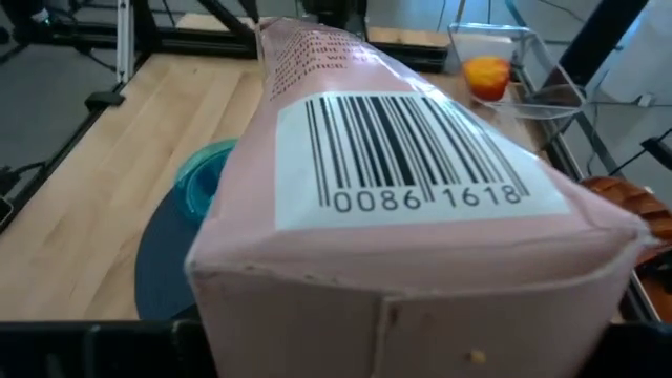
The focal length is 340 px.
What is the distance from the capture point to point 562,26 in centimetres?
280.9

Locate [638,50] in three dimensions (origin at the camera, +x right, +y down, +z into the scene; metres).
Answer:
(1.823, -0.841, 2.017)

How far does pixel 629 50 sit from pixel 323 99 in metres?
2.838

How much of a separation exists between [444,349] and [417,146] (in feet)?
0.120

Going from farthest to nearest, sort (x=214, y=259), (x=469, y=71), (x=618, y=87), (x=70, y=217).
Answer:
(x=618, y=87) > (x=469, y=71) > (x=70, y=217) > (x=214, y=259)

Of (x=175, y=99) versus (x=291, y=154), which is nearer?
(x=291, y=154)

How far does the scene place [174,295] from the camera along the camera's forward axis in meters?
0.362

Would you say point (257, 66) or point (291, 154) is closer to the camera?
point (291, 154)

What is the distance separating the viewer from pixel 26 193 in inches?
17.17

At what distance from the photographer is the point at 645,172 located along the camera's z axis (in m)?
1.742

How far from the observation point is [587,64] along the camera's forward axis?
138.4cm

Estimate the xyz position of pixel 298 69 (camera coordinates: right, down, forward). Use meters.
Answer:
(-0.010, -0.035, 0.099)

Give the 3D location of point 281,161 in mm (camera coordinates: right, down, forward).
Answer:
(-10, -6, 65)

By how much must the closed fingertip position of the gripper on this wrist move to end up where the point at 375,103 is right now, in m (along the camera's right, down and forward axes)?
(-0.001, -0.039, -0.030)

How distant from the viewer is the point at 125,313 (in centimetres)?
35.0

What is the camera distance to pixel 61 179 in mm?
461

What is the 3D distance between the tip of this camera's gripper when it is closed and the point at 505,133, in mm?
541

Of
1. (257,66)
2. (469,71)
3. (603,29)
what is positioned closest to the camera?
(469,71)

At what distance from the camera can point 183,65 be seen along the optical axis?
0.653m

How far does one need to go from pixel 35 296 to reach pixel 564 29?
11.725ft

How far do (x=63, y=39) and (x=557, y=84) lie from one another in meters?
0.914

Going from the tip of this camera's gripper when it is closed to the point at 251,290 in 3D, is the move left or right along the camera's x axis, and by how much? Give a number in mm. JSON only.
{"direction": "left", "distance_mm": 22}

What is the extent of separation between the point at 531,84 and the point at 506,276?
0.665 meters

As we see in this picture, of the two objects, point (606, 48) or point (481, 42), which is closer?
point (481, 42)

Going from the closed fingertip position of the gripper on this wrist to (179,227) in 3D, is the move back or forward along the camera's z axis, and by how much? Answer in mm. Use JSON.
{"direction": "forward", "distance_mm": 308}

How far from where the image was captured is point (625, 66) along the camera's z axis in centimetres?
210.2

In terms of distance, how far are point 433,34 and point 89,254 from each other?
0.770 meters
